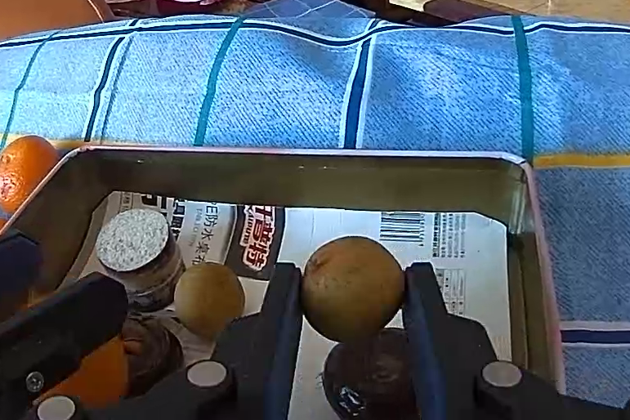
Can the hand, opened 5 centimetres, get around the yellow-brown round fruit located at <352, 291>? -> yes
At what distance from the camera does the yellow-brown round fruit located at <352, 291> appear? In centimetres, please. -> The camera is 11 centimetres from the yellow-brown round fruit located at <352, 291>.
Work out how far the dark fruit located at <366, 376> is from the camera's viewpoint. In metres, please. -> Estimated at 0.14 metres.
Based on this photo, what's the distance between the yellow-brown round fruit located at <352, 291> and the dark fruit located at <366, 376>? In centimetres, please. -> They're about 4 centimetres apart.
